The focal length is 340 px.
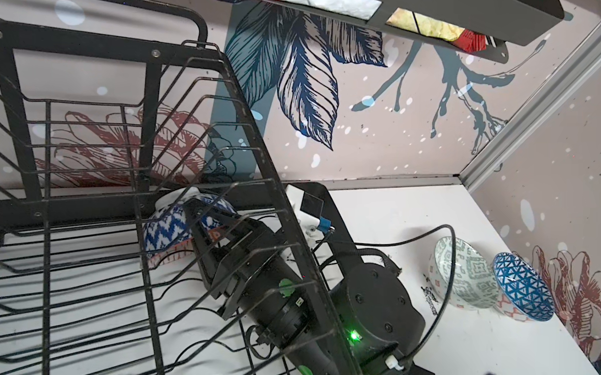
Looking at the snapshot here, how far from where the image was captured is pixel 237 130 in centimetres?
50.8

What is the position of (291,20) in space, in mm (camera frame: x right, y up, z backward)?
(-11, 190, -419)

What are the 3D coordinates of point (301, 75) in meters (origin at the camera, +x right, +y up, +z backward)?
(0.002, 0.147, -0.482)

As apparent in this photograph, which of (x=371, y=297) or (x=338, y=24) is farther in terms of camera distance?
(x=338, y=24)

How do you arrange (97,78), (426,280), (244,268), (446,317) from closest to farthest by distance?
(244,268), (97,78), (446,317), (426,280)

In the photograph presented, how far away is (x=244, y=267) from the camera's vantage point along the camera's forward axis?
27.9 cm

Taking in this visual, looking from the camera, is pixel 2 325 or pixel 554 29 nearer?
pixel 2 325

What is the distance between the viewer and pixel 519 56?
60.4cm

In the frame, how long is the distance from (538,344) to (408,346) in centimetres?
49.5

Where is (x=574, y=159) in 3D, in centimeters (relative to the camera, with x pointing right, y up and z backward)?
(54.1, 5.2, -66.1)

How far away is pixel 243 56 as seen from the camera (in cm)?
43.0

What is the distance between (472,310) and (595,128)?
41.6cm

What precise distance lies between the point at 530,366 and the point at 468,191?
1.391 feet

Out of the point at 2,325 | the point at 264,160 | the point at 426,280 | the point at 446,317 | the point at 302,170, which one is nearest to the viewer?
the point at 264,160

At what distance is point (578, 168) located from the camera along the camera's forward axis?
0.657m

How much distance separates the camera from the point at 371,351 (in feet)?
0.784

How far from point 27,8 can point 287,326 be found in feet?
1.165

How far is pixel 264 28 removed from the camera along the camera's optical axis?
0.415 meters

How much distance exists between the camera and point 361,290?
0.242m

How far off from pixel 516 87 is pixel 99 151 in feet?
2.412

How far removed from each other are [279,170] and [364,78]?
201 mm

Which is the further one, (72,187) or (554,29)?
(554,29)

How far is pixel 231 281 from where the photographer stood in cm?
28.4
